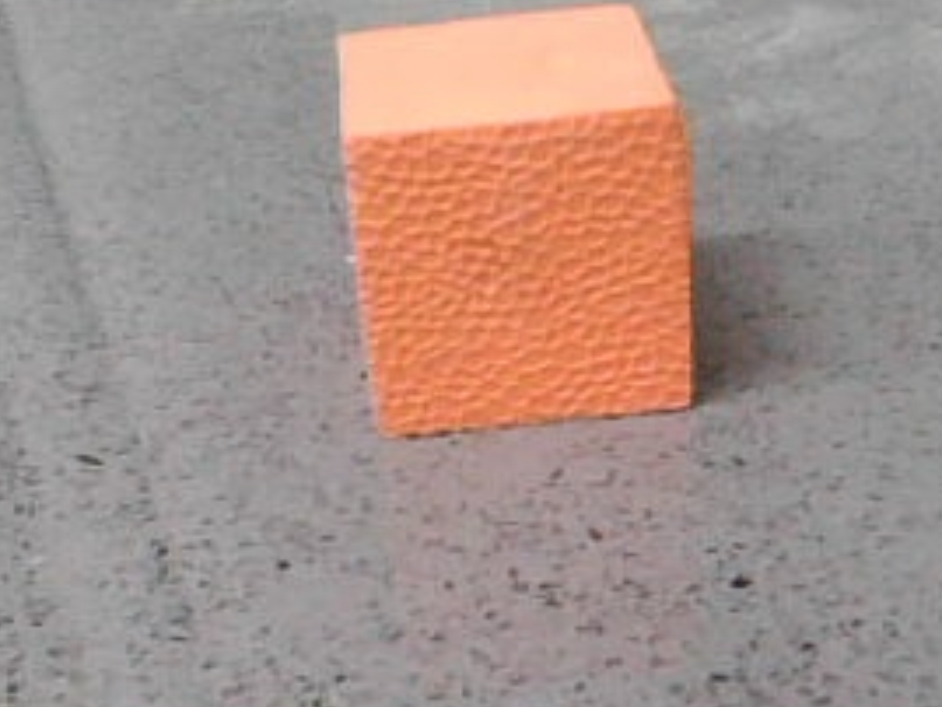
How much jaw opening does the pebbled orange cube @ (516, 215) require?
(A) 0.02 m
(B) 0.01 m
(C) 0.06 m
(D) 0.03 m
C
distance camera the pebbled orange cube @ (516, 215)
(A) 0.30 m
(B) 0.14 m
A
